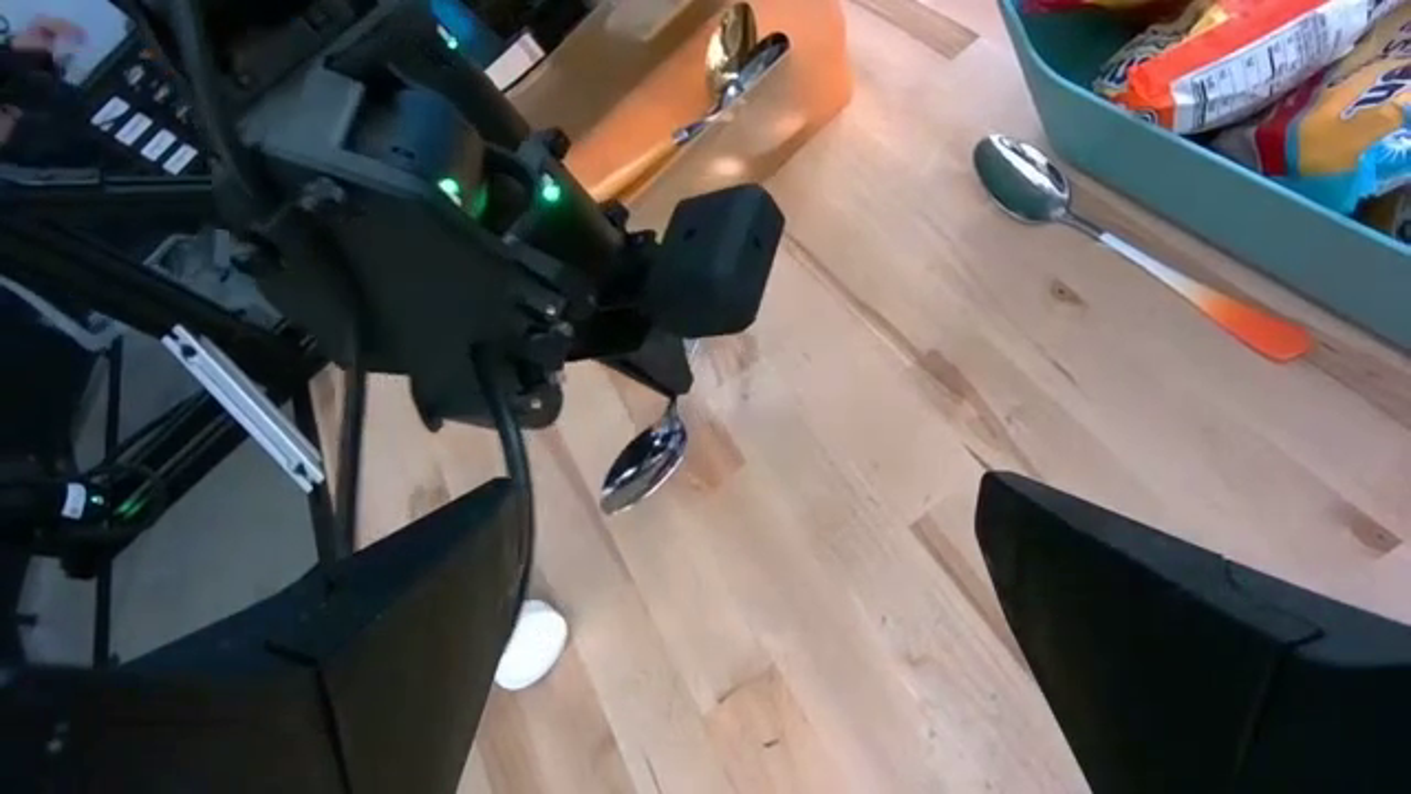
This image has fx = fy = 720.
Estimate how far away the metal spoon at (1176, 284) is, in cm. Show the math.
Physical span ≈ 16.6 cm
Edge pixels: (976, 149), (1288, 360)
Span in pixels = √((1288 − 976)² + (360 − 149)²) = 377 px
Distance from the camera = focal length × physical span ÷ span in pixels = 720 × 16.6 ÷ 377 = 31.7 cm
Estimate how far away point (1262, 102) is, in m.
0.269
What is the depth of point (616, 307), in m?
0.306
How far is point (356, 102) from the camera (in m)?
0.197
